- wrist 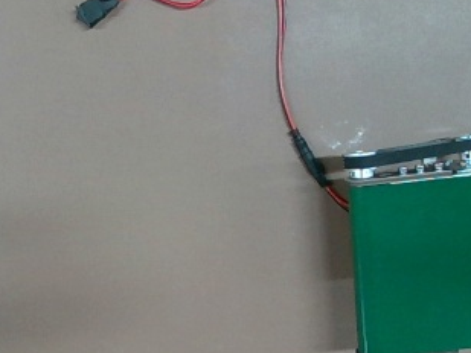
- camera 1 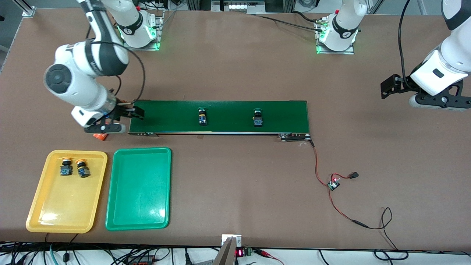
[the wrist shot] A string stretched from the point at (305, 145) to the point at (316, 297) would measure 0.15 meters.
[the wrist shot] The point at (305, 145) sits 0.56 meters from the camera.
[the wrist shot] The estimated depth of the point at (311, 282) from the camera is 0.58 meters.
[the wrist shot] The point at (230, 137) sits 0.55 meters from the camera.
